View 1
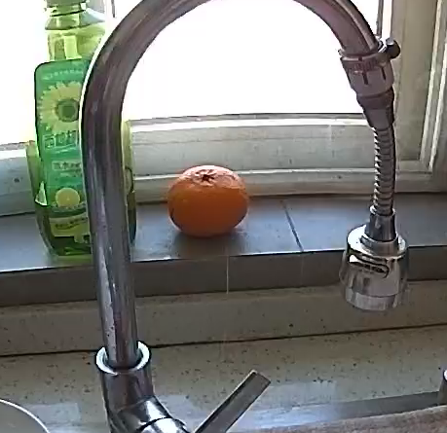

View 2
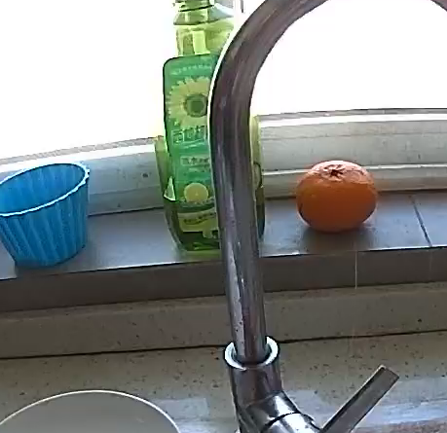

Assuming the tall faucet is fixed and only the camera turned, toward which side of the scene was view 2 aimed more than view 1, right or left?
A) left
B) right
A) left
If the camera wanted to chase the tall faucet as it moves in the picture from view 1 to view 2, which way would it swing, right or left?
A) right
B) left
A) right
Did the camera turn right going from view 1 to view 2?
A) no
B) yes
A) no
